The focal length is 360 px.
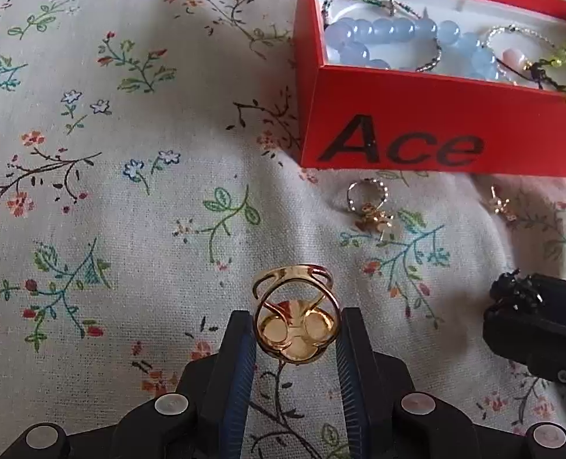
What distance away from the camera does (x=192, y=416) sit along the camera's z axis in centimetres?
8.0

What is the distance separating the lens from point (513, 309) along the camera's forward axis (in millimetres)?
145

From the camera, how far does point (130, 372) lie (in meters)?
0.128

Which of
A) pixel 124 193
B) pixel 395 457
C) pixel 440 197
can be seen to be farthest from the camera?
pixel 440 197

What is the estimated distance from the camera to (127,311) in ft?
0.450

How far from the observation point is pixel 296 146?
183mm

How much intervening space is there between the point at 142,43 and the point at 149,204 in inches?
3.85

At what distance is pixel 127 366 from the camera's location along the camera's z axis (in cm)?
12.9

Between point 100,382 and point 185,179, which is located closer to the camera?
point 100,382

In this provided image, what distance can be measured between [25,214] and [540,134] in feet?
0.716

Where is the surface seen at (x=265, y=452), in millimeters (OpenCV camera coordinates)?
(-6, 70, 122)

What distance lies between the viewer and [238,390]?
92 mm

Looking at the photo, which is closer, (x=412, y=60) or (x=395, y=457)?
(x=395, y=457)

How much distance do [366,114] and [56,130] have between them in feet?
0.433

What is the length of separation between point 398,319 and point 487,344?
37mm

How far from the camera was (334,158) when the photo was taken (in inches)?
7.04

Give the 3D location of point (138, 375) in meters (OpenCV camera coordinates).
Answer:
(-0.047, 0.048, 0.128)

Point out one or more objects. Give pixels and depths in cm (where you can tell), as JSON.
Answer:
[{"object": "bed", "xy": [67, 47], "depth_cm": 19.1}, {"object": "pale blue bead bracelet", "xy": [392, 37]}, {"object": "gold ring", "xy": [295, 326]}]
